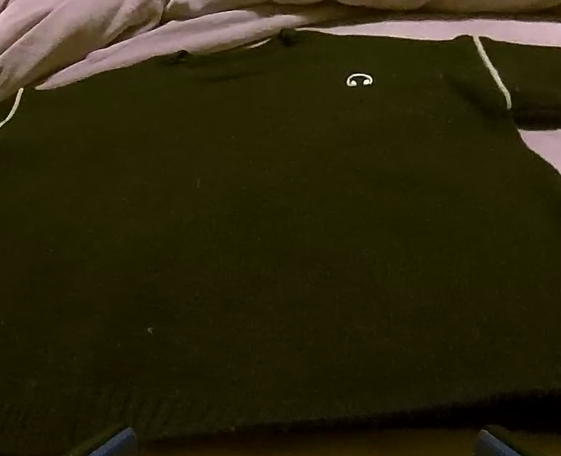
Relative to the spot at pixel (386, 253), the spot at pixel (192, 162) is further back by 13.1 cm.
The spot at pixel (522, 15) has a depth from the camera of 72.5 cm.
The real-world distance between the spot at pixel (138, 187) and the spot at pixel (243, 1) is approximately 45.6 cm.
